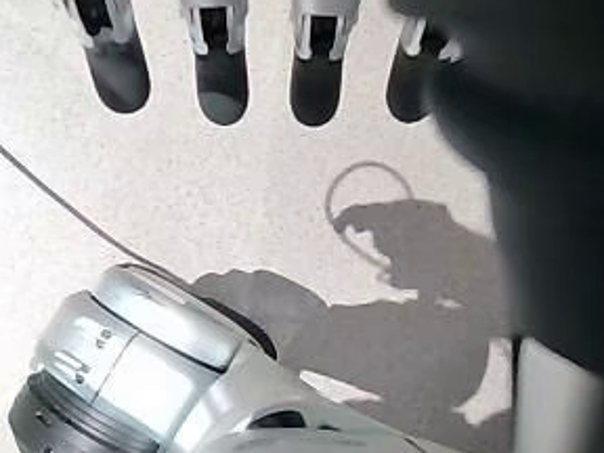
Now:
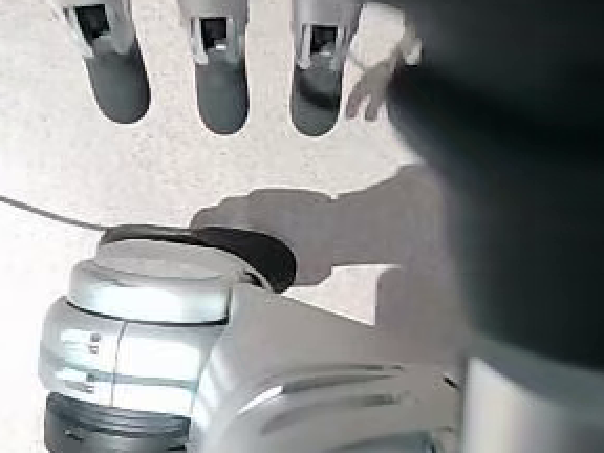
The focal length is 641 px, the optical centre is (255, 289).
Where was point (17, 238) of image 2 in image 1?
[37, 244]
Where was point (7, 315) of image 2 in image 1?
out of view
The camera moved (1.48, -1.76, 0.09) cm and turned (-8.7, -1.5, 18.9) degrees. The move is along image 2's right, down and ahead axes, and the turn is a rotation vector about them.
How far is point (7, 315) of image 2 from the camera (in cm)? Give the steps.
Match in image 1: out of view, so can't triangulate
Depth ≈ 58.5 cm
